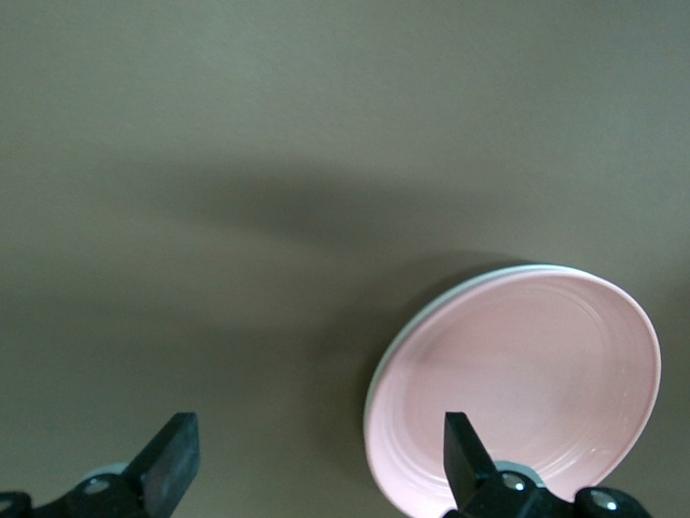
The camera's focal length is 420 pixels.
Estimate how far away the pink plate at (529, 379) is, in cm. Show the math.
Physical size ≈ 20.1 cm
Edge pixels: (365, 406), (661, 368)
Apparent size = √((661 − 365)² + (406 − 368)²) = 298 px
Depth = focal length × physical size ÷ apparent size = 420 × 20.1 ÷ 298 = 28.3 cm
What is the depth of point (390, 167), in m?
0.24
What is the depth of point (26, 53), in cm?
19.7
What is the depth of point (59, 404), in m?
0.26
